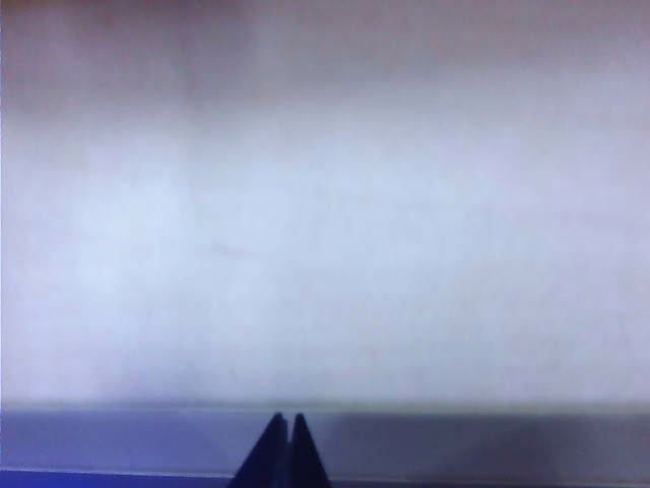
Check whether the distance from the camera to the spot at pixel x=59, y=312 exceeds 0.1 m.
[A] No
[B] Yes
[A] No
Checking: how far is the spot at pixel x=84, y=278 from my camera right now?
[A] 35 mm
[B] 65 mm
[B] 65 mm
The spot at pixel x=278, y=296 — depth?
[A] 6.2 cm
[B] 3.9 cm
[A] 6.2 cm
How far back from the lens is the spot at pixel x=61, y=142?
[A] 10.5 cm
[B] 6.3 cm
[B] 6.3 cm
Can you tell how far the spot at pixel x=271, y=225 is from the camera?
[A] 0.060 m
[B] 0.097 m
[A] 0.060 m
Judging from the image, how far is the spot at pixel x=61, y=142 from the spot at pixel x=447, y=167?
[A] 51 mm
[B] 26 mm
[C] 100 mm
[A] 51 mm
